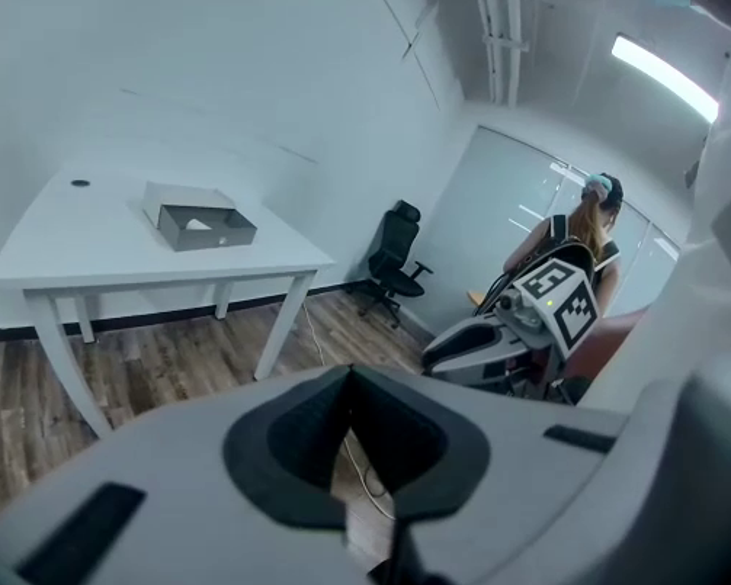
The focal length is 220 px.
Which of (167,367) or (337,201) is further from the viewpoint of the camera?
(337,201)

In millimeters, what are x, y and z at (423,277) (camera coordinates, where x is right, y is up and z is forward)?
(668, 159, 2491)

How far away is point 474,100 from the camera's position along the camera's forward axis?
1.814m

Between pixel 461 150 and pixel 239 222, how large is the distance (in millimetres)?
2494

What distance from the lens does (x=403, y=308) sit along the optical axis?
2655 mm

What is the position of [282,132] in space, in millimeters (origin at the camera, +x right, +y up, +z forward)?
(-379, 736, 806)

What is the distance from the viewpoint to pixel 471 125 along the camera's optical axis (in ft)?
6.301

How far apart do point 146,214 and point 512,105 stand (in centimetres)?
309.5

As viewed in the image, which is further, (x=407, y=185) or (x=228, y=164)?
(x=407, y=185)

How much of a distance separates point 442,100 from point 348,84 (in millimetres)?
1315

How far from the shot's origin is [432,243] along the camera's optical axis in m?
2.395

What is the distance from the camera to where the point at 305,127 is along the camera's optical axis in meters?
0.872

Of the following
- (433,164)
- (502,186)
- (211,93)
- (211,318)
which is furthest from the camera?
(433,164)

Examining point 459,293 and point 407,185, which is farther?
point 459,293

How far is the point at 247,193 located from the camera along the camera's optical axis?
2.883 ft

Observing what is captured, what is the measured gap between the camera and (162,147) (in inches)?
18.75

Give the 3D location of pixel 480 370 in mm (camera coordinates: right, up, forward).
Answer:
(115, -81, 209)

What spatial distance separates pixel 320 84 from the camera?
76.0cm

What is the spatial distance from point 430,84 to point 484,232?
1504 millimetres

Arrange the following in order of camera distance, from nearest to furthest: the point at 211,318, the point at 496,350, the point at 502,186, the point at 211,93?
the point at 496,350
the point at 211,93
the point at 211,318
the point at 502,186

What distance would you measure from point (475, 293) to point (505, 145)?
1.621 m

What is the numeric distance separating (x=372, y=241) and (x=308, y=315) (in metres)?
1.016

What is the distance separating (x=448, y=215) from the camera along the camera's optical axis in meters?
2.258
